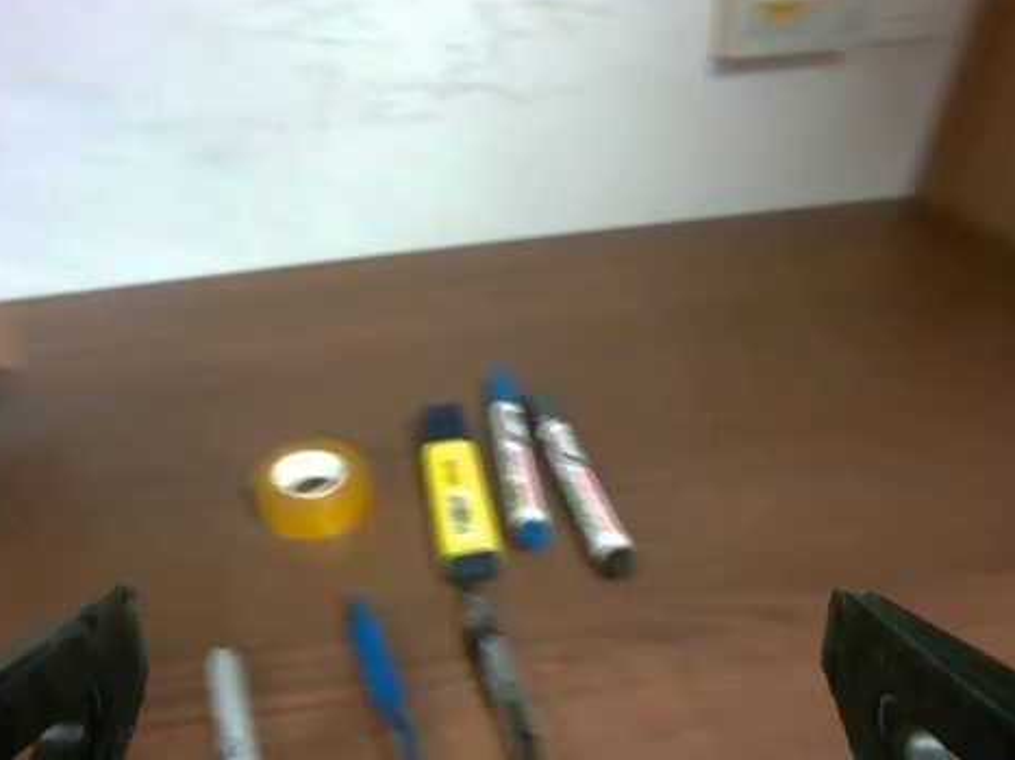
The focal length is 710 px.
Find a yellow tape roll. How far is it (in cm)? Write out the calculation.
Pixel: (311, 476)
Opposite edges: (257, 502), (368, 479)
Size in pixels = sqrt((368 - 257)^2 + (502 - 479)^2) = 113 px
True size: about 5.4 cm
Depth = focal length * true size / size in pixels = 710 * 5.4 / 113 = 33.9 cm
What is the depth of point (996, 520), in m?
0.330
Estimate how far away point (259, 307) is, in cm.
54.4
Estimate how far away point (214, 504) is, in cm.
36.2
